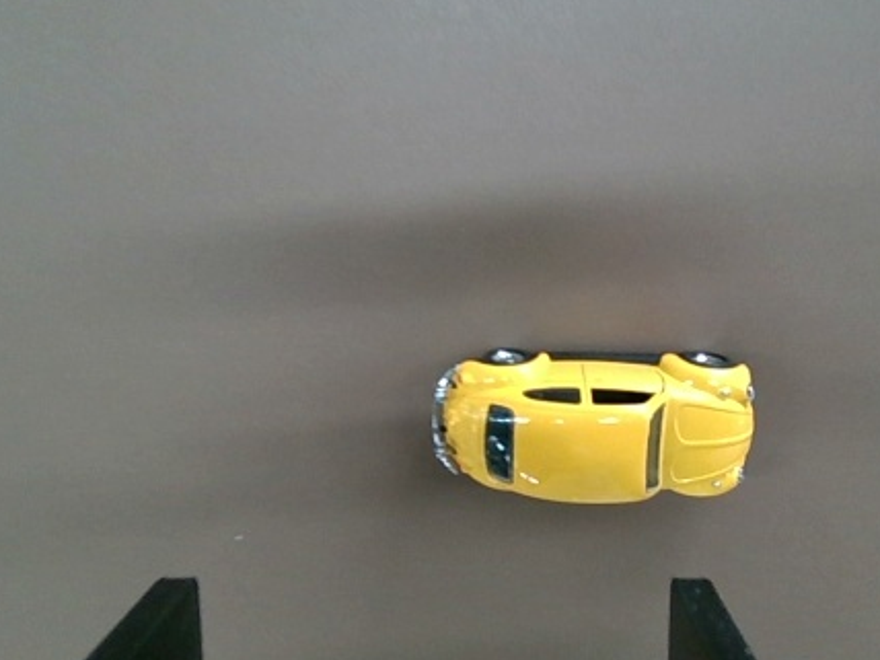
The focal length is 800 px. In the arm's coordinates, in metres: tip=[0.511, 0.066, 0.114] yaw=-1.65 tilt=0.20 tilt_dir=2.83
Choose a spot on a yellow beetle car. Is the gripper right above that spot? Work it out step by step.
Yellow beetle car: at (552, 426)
Where the gripper would land: (470, 390)
Error right in the picture ≈ 0.027 m
Error up in the picture ≈ -0.007 m
Picture right, in the arm's axes = (cos(yaw), sin(yaw)) = (cos(-1.65), sin(-1.65)) = (-0.079, -0.997)
Picture up, in the arm's axes = (-sin(yaw), cos(yaw)) = (0.997, -0.079)
Move = error right · picture right + error up · picture up = 0.027 · (-0.079, -0.997) + (-0.007) · (0.997, -0.079) = (-0.009, -0.026) m
Goal = tip + move = (0.511, 0.066) + (-0.009, -0.026) = (0.502, 0.040) m
Length of the move = √((-0.009)² + (-0.026)²) = 0.028 m
Lined up (within 0.02 m)? 0.028 ≥ 0.02, so no
